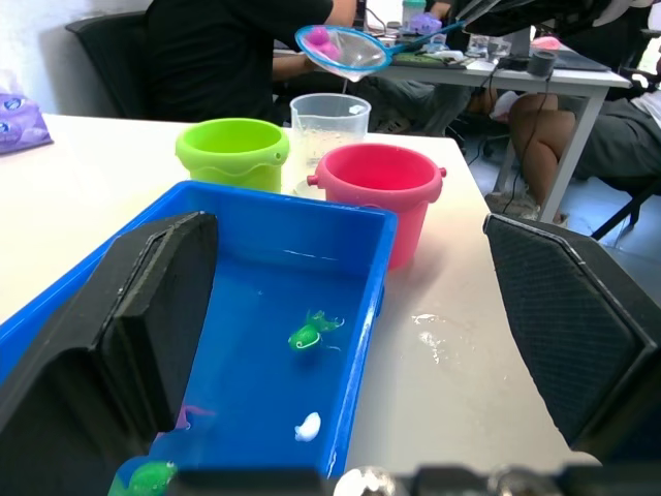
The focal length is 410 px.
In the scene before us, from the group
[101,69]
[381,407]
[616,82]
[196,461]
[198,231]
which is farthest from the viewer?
[616,82]

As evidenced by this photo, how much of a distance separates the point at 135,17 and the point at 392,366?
0.949m

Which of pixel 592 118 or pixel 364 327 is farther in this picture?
pixel 592 118

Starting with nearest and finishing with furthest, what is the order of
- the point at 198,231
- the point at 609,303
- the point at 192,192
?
the point at 609,303 < the point at 198,231 < the point at 192,192

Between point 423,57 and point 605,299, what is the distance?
4.015ft

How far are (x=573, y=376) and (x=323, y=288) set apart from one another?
274 millimetres

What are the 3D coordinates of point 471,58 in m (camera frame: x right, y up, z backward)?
(0.417, 0.543, -1.151)

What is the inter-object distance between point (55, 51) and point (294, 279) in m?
0.811

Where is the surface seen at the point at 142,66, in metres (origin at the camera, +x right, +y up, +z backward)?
(-0.397, 0.388, -0.862)

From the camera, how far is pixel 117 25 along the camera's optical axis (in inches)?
32.53

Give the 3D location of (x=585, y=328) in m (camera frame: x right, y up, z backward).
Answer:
(0.042, -0.013, -0.065)

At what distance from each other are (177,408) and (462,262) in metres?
0.362

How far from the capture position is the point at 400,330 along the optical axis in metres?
0.316

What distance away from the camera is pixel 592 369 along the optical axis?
63mm

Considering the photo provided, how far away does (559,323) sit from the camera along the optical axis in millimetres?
71

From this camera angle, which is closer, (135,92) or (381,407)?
(381,407)

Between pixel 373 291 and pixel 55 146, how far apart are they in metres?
0.611

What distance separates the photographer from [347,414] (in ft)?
0.582

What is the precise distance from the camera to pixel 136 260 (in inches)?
2.59

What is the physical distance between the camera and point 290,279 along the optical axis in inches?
13.63

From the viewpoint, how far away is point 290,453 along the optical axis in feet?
0.726

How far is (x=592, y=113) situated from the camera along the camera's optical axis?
1.049 m

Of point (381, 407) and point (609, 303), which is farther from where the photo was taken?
point (381, 407)
